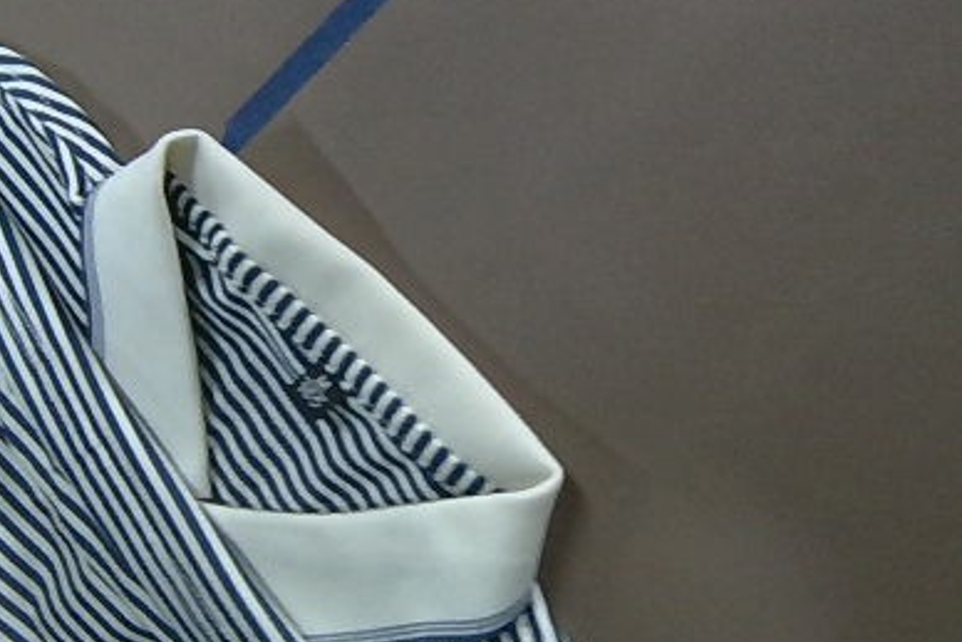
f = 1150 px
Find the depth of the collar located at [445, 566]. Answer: I'd say 0.307 meters.
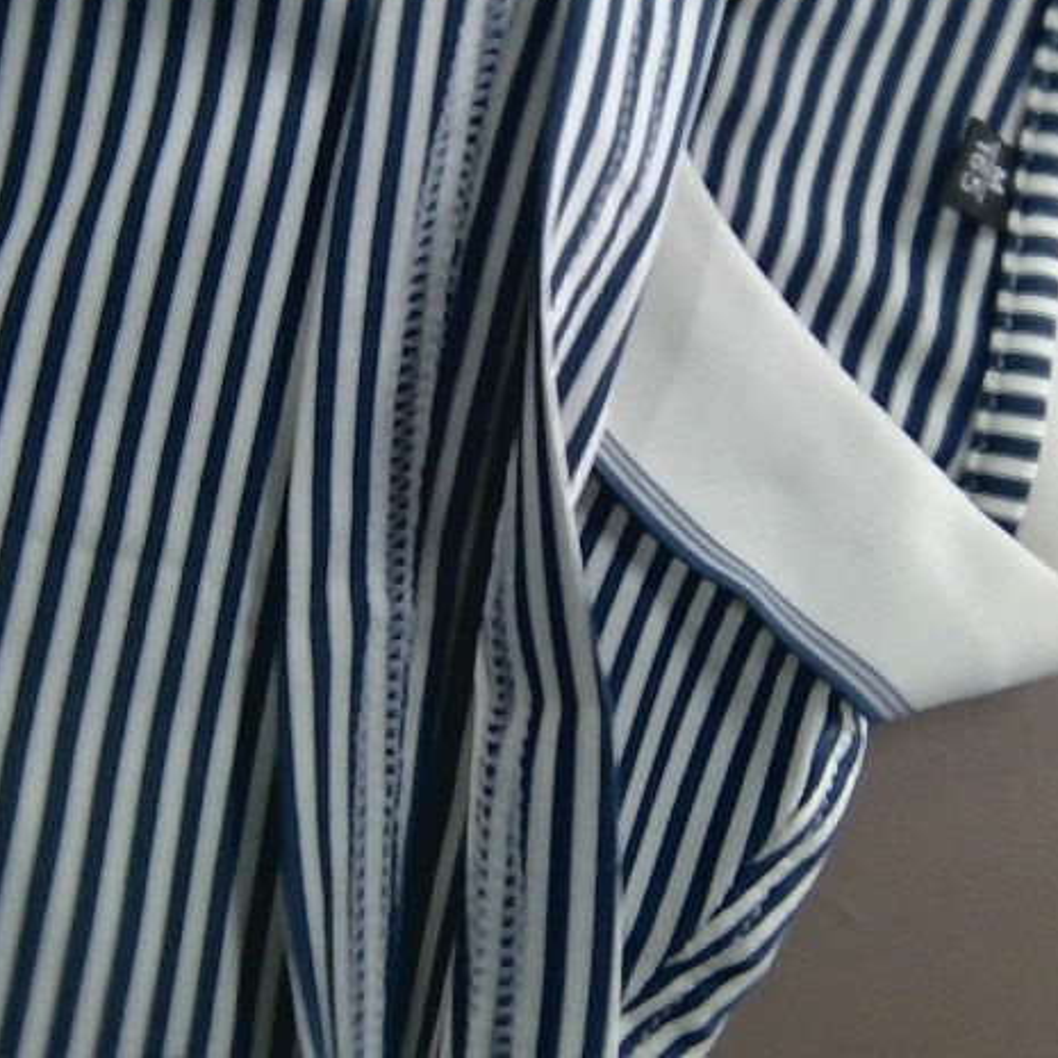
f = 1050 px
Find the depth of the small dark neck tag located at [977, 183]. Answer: I'd say 0.180 meters.
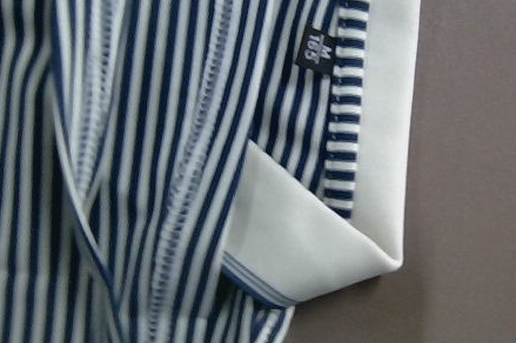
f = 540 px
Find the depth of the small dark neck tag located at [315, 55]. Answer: I'd say 0.197 meters.
